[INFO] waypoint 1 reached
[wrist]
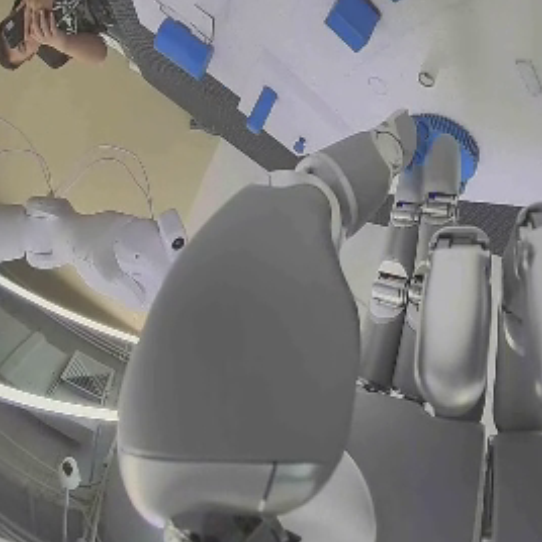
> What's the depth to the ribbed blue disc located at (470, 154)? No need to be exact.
138 millimetres.
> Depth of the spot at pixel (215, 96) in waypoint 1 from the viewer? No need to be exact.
438 millimetres.
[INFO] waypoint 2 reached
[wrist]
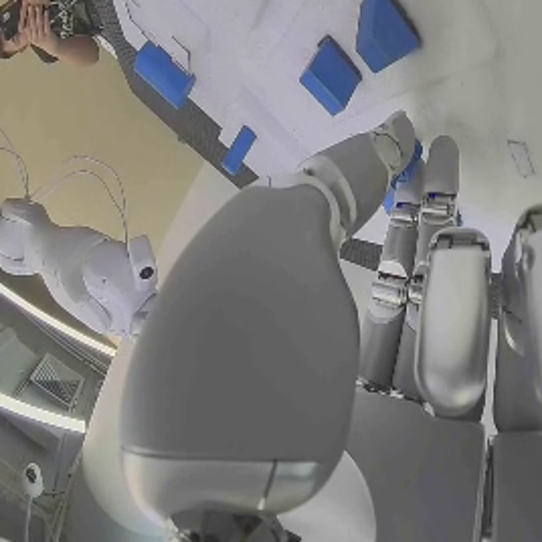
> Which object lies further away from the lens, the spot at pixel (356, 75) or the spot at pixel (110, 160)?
The spot at pixel (110, 160).
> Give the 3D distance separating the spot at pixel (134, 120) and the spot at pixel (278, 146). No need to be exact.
2610 millimetres.
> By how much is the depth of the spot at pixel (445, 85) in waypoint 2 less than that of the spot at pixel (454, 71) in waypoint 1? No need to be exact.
24 millimetres.
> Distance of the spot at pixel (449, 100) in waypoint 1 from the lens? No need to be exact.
126 millimetres.
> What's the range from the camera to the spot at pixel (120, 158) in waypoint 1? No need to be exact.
2284 millimetres.
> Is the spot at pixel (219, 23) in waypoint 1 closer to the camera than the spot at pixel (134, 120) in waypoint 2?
Yep.
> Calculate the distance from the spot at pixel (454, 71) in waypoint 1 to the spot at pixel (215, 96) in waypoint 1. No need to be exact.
414 millimetres.
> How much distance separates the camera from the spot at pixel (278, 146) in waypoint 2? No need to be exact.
231 millimetres.
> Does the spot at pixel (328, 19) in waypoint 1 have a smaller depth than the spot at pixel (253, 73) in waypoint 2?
Yep.
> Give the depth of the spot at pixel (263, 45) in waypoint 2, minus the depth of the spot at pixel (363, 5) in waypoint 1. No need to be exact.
40 millimetres.
